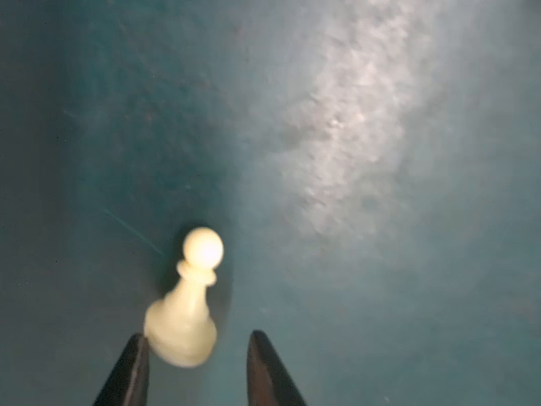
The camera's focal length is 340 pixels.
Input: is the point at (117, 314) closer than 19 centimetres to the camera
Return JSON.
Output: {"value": true}
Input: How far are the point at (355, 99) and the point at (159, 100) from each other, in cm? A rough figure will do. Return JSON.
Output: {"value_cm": 5}
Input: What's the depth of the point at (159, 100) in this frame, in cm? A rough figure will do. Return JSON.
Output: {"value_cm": 8}
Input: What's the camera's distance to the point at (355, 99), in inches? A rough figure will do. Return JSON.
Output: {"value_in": 4}
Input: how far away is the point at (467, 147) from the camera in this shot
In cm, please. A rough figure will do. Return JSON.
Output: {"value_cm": 10}
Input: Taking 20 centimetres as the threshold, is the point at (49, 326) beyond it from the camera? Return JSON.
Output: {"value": false}
